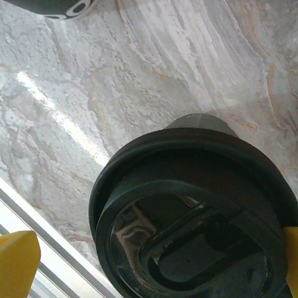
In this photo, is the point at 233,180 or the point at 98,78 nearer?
the point at 233,180

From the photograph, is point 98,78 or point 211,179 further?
point 98,78

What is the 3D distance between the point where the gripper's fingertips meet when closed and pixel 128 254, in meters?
0.014

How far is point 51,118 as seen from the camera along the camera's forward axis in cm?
21.2

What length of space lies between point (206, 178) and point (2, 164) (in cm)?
21.3

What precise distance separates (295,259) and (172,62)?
0.517 ft

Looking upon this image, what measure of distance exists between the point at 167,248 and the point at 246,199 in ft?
0.113

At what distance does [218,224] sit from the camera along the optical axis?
0.081 meters

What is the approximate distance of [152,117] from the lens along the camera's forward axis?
8.03 inches

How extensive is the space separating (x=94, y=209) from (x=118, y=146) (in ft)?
0.365

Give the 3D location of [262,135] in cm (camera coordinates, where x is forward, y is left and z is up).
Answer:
(19.9, -9.5, 1.1)

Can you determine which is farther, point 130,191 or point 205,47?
point 205,47

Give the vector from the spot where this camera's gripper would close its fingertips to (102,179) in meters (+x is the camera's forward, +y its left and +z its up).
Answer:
(0.005, 0.023, 0.023)

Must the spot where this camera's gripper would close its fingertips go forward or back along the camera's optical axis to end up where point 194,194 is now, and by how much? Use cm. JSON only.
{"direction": "back", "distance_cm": 1.8}

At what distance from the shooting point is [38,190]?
9.00 inches

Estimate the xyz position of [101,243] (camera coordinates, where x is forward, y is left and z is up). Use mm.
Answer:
(95, 18, -37)

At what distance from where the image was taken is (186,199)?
0.266ft

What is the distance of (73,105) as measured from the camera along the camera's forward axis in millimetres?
208

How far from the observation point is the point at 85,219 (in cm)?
23.1

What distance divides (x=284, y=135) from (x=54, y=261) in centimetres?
24.8

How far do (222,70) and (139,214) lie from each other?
0.147m

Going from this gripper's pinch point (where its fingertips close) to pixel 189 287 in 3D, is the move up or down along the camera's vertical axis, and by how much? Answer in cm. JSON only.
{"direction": "down", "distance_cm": 1.8}

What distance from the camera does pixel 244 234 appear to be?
0.080 metres

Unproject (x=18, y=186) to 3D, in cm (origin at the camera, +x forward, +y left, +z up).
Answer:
(22.9, 12.2, -3.5)

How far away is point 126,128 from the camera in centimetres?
20.8
